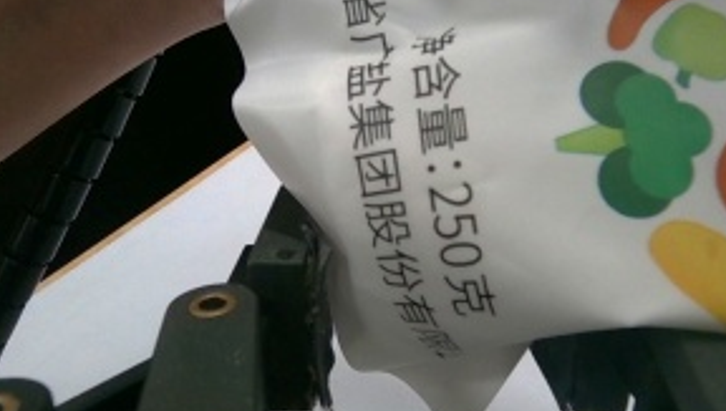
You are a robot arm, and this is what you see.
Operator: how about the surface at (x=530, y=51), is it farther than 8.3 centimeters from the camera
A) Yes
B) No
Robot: B) No
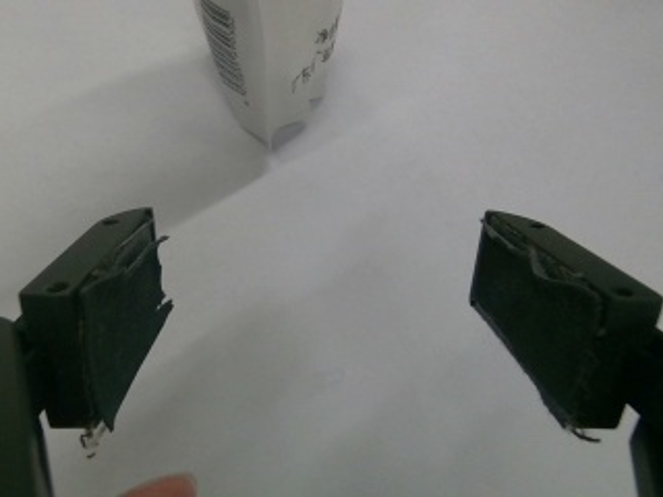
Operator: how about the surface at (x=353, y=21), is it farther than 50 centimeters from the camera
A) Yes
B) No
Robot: B) No
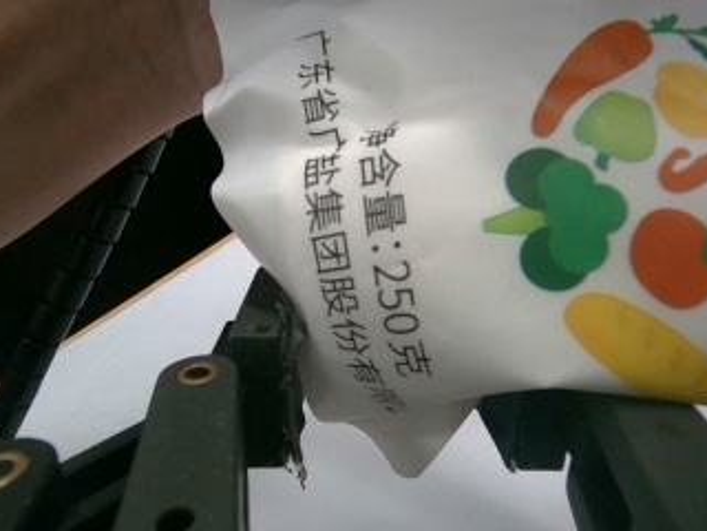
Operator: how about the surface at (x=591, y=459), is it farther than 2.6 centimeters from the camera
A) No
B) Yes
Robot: B) Yes
